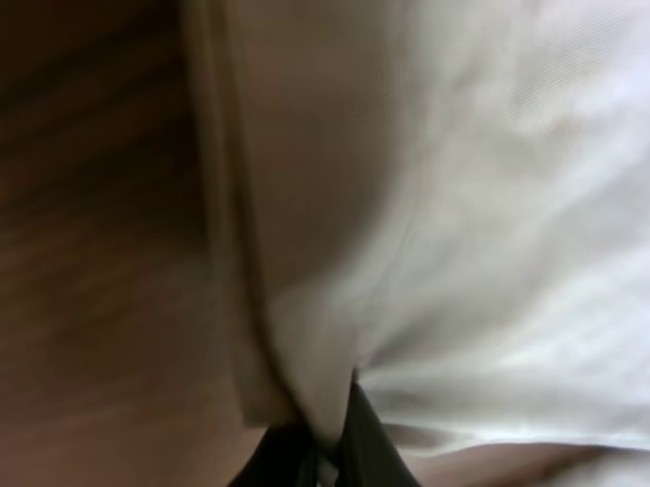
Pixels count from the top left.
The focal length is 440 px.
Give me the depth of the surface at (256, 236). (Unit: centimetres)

10.6 centimetres

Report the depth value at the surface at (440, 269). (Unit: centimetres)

11.7 centimetres

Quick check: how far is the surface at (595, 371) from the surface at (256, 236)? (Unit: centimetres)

12.4 centimetres

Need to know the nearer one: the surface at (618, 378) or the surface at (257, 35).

The surface at (257, 35)

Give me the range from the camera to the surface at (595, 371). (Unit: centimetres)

14.7 centimetres

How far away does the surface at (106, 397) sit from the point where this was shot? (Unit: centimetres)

13.1 centimetres

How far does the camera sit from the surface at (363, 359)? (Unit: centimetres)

12.9 centimetres

